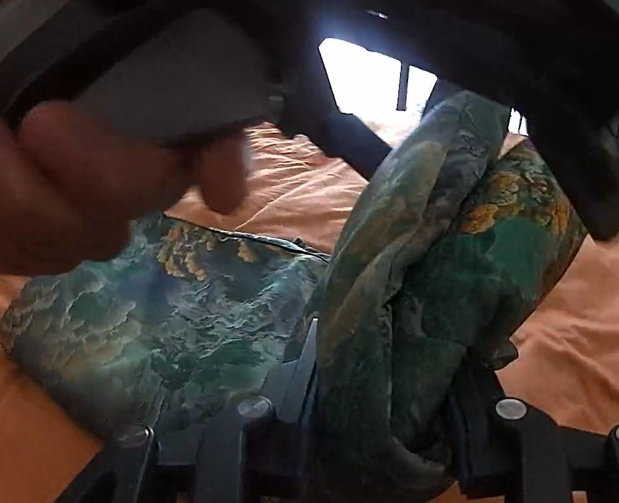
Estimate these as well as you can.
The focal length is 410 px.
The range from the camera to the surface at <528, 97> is 2.4 in.
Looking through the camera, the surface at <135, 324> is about 12.6 in away.
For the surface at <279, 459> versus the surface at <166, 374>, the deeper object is the surface at <166, 374>.
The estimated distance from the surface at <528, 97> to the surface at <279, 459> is 3.2 in.
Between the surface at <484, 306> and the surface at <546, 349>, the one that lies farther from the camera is the surface at <546, 349>.
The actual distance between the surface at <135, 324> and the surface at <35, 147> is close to 11.4 in.
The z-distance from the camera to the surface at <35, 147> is 2.3 in.
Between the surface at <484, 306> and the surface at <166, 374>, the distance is 9.9 in.
